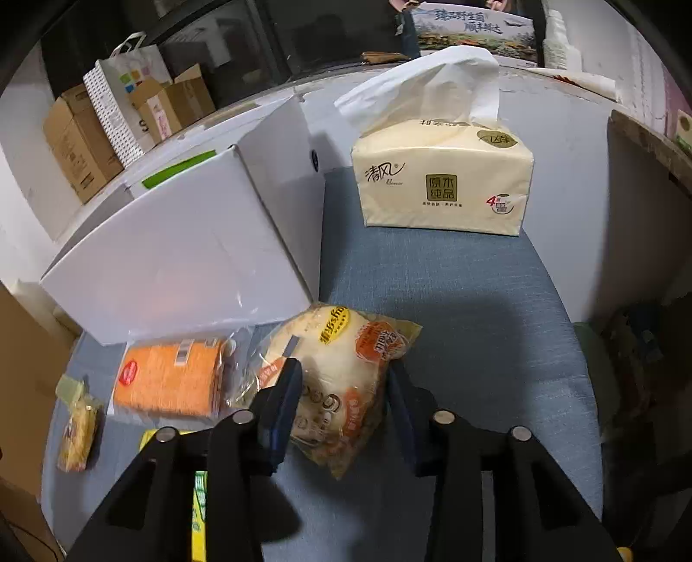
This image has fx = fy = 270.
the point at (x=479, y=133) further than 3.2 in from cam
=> yes
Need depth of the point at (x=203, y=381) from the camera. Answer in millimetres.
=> 150 mm
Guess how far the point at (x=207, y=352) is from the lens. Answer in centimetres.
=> 16.4 cm
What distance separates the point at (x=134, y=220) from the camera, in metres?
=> 0.108 m
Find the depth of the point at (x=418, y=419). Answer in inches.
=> 3.0 in
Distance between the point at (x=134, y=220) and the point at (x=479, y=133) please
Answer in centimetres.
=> 22.8 cm
